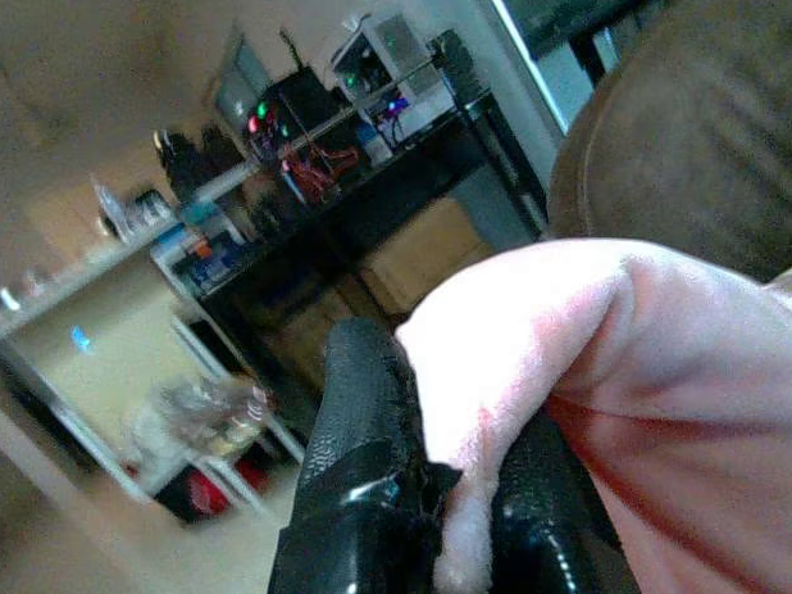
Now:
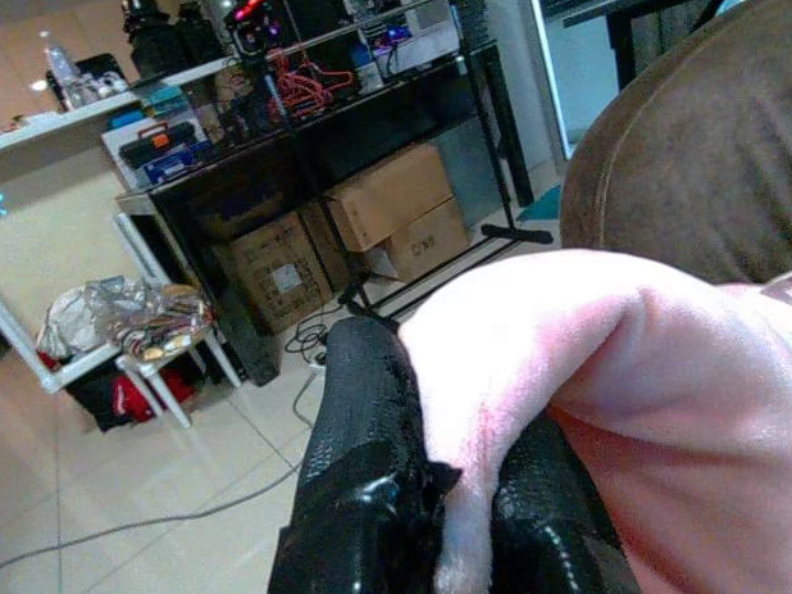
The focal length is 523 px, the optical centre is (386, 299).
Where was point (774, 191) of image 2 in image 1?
[752, 160]
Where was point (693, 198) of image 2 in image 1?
[673, 184]
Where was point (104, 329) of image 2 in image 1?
[178, 432]
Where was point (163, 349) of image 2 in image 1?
[234, 442]
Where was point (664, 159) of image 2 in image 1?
[634, 156]
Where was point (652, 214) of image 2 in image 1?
[638, 209]
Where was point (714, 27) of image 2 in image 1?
[651, 28]
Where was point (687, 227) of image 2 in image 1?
[676, 213]
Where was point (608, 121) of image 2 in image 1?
[574, 134]
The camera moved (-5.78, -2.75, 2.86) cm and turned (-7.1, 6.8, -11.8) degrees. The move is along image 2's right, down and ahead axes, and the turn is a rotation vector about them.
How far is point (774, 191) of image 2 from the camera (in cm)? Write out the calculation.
In image 1: (752, 160)
Lens distortion: small
Without the rotation = (752, 160) rotated by (7.1, -6.8, 11.8) degrees = (702, 171)
Disparity in x = 702 − 774 = -72 px
Pixels from centre = 702 − 386 = 316 px
Depth = (focal length × move right − pixels from centre × move ahead) ÷ disparity = (523 × (-5.78) − 316 × 2.86) ÷ (-72) = (-3022.94 − 903.76) ÷ (-72) = -3926.7 ÷ (-72) = 54.5 cm
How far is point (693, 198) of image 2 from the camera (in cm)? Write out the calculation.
In image 1: (673, 184)
Lens distortion: small
Without the rotation = (673, 184) rotated by (7.1, -6.8, 11.8) degrees = (627, 177)
Disparity in x = 627 − 693 = -66 px
Pixels from centre = 627 − 386 = 241 px
Depth = (focal length × move right − pixels from centre × move ahead) ÷ disparity = (523 × (-5.78) − 241 × 2.86) ÷ (-66) = (-3022.94 − 689.26) ÷ (-66) = -3712.2 ÷ (-66) = 56.2 cm
